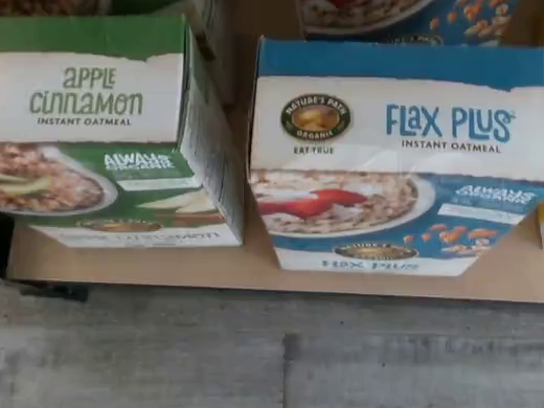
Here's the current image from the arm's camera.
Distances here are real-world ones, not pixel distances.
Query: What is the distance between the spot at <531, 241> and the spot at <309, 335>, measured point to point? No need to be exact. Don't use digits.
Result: nineteen centimetres
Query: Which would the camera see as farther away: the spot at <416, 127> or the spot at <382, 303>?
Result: the spot at <382, 303>
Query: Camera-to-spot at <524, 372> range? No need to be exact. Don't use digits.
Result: forty-nine centimetres
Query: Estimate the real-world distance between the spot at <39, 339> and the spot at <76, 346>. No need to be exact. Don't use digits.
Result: three centimetres
